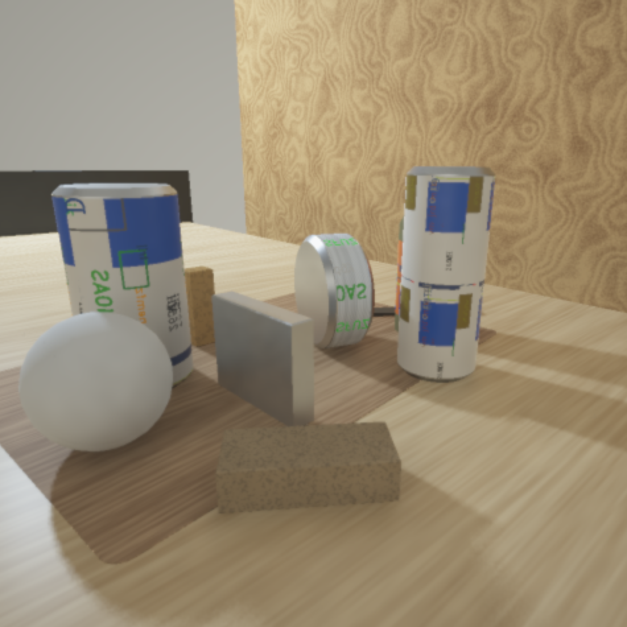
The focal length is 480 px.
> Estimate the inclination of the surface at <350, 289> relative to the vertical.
15°.
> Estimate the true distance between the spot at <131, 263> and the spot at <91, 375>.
79 mm.
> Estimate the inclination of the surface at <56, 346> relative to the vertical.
52°.
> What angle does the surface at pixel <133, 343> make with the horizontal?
48°.
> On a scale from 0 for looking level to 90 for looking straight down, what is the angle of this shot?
18°.
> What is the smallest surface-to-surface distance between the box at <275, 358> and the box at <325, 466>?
28 mm.
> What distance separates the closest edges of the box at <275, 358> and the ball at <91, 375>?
40 mm.
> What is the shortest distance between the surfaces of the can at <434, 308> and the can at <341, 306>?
20 mm.
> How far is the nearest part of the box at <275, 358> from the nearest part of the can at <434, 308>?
82 mm.
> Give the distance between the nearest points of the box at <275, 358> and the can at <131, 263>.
20 mm.
